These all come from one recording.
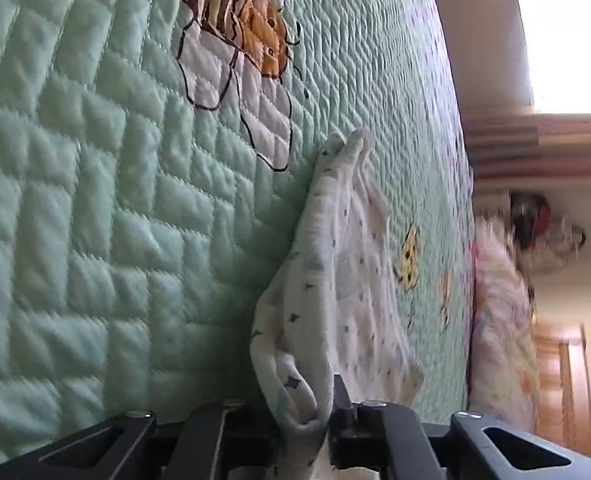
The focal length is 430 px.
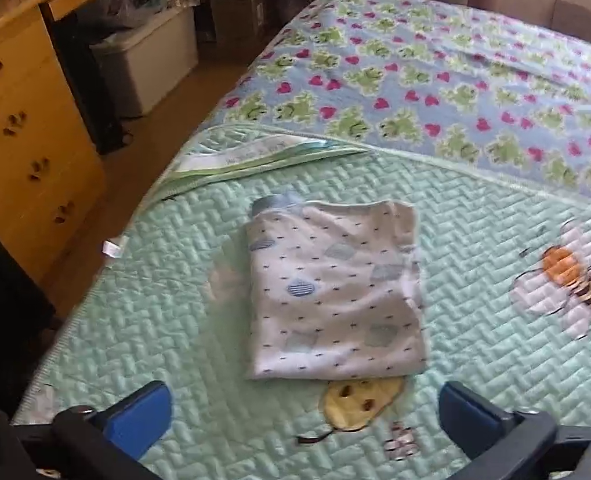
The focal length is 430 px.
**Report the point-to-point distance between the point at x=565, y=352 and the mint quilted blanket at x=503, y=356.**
0.080 m

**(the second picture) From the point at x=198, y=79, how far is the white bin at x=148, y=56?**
0.305 m

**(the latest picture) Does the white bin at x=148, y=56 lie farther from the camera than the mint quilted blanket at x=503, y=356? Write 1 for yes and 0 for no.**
1

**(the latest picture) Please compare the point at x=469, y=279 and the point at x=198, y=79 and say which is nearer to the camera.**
the point at x=469, y=279

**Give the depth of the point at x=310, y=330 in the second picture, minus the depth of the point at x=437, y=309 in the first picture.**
-0.250 m

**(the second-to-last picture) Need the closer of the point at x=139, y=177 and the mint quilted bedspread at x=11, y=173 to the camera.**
the mint quilted bedspread at x=11, y=173

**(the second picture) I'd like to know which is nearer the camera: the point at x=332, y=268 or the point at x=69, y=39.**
the point at x=332, y=268

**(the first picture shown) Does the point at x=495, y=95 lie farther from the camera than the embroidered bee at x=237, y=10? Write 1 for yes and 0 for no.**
1

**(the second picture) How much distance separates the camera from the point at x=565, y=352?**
0.393 m

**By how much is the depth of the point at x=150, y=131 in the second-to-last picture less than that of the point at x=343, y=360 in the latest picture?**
0.260 m

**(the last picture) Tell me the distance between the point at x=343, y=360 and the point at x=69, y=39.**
1.259 m

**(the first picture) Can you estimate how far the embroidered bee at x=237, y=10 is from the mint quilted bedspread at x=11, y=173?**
0.139 m

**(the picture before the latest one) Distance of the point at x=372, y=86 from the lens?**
0.383 m

